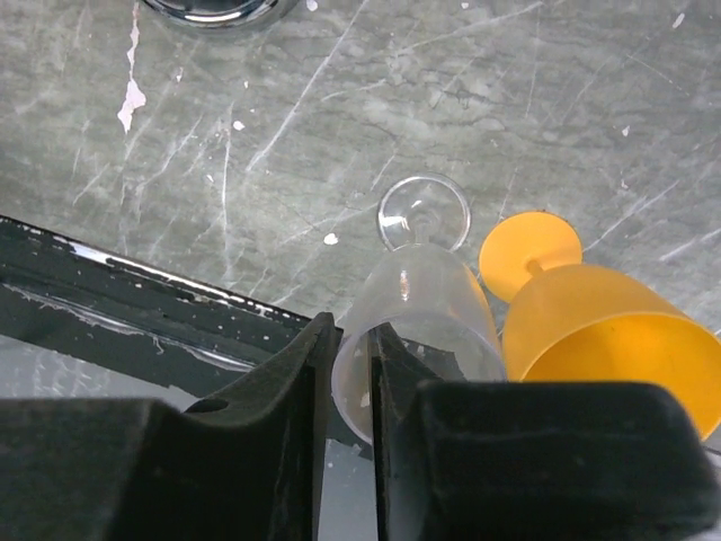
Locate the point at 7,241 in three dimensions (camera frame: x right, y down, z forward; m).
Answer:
(-0.309, -0.022, 0.375)

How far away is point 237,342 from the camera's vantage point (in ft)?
1.26

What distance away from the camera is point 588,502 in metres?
0.03

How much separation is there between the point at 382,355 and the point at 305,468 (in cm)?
3.0

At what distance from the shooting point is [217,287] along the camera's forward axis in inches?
14.58

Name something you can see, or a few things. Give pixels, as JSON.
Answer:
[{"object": "clear wine glass", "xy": [426, 304]}]

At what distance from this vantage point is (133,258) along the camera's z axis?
36.9 cm

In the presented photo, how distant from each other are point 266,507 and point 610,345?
0.767 ft

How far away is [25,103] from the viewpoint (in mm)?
330

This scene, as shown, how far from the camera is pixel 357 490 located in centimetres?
43.6

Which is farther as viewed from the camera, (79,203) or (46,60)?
(79,203)

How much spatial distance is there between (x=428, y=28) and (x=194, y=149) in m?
0.19

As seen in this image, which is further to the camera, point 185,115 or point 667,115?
point 185,115

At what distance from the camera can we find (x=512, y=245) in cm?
32.6

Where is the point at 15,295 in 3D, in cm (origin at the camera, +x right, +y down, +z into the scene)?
(-31.5, 2.5, 39.0)

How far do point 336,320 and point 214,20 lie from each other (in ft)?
0.76

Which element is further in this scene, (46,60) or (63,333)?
(63,333)

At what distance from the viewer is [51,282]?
384 mm
